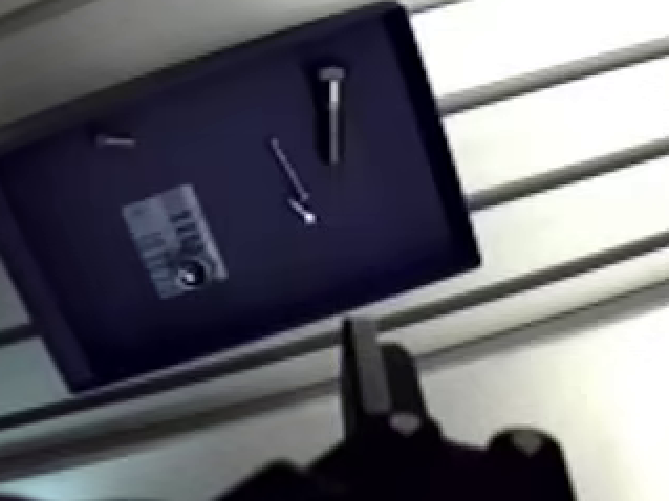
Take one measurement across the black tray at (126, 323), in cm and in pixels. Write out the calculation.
Actual size: about 20.8 cm
Opposite edges: (11, 272), (440, 129)
Size in pixels = sqrt((440 - 11)^2 + (272 - 129)^2) = 452 px
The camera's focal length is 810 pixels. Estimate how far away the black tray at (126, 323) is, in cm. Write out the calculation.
Distance from the camera = focal length * actual size / size in pixels = 810 * 20.8 / 452 = 37.3 cm
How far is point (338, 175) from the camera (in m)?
0.370
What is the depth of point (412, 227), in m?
0.380
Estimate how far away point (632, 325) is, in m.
0.397
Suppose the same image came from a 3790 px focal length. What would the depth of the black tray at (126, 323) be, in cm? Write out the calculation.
Distance from the camera = focal length * actual size / size in pixels = 3790 * 20.8 / 452 = 174.4 cm
